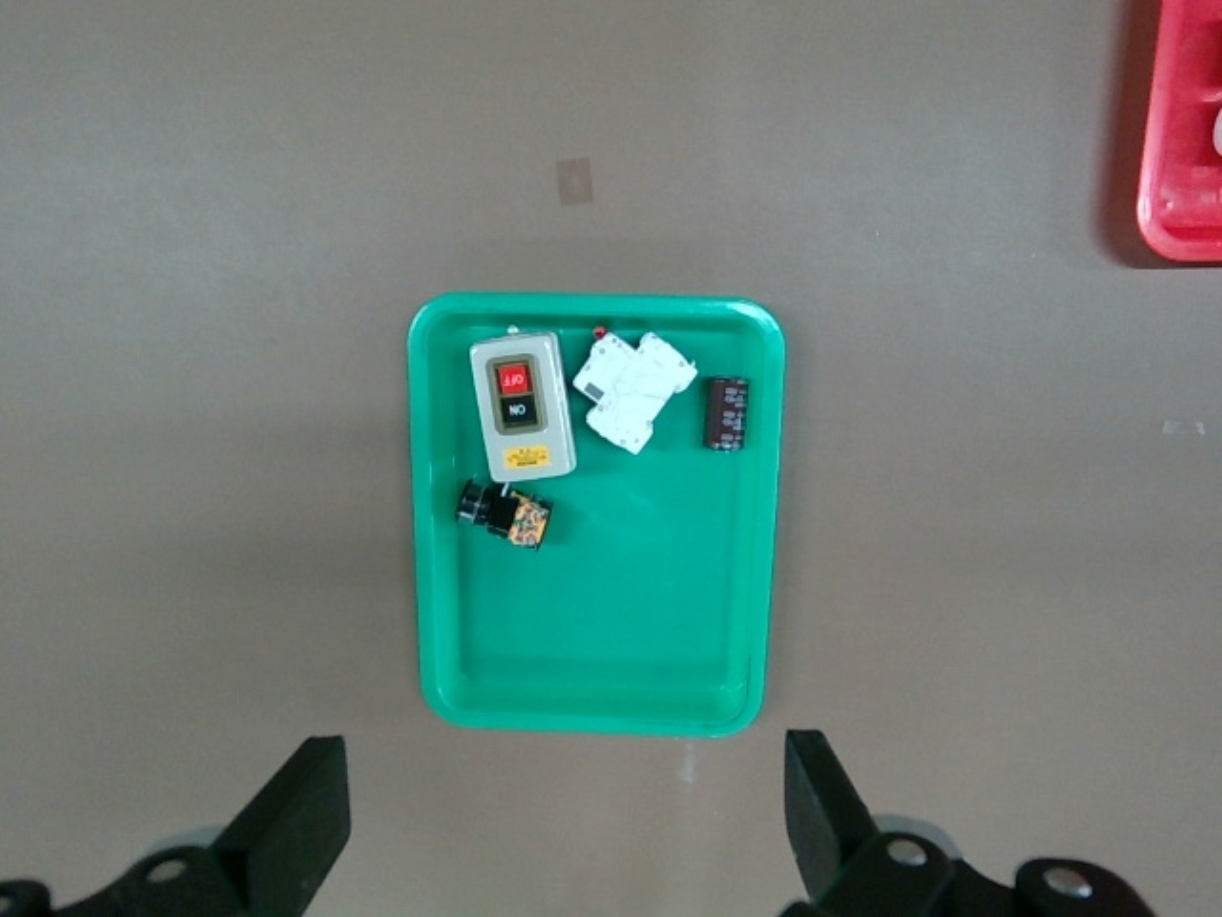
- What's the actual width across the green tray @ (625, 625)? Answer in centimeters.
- about 26.0 cm
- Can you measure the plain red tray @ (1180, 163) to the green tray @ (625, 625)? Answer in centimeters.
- about 51.0 cm
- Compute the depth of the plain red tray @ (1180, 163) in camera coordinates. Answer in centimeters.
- about 50.0 cm
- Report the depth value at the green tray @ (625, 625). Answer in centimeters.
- about 58.5 cm
